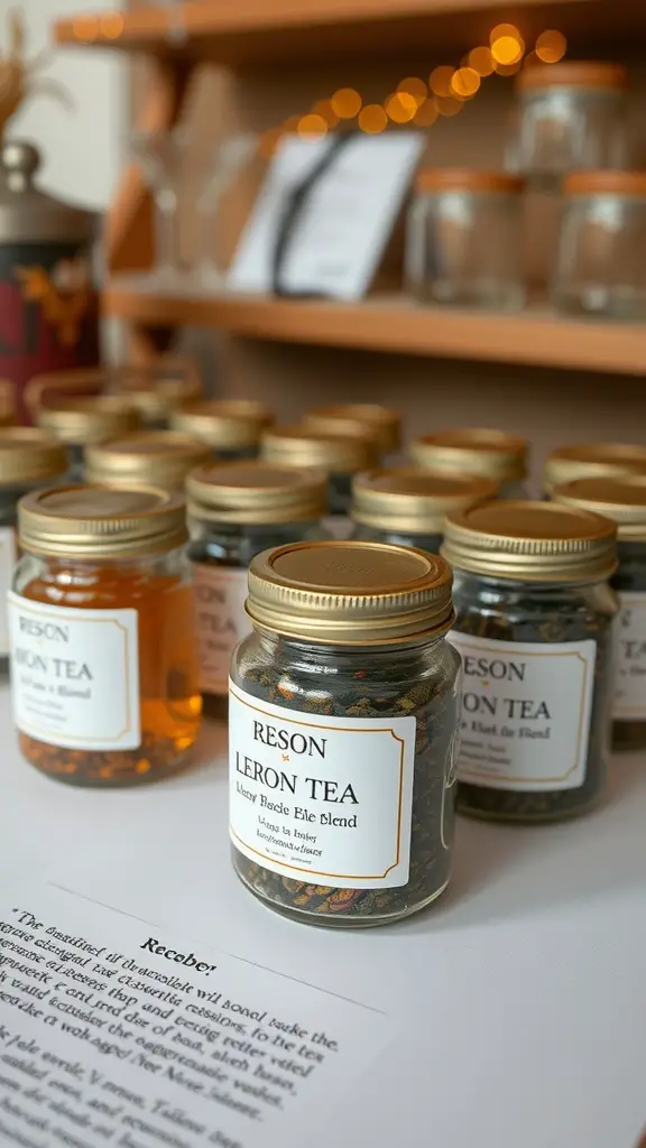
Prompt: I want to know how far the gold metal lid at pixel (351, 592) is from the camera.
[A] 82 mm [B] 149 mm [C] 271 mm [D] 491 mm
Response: D

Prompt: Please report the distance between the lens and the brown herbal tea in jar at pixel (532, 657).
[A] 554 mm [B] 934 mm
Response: A

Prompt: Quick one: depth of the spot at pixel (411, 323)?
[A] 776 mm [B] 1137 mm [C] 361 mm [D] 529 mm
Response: A

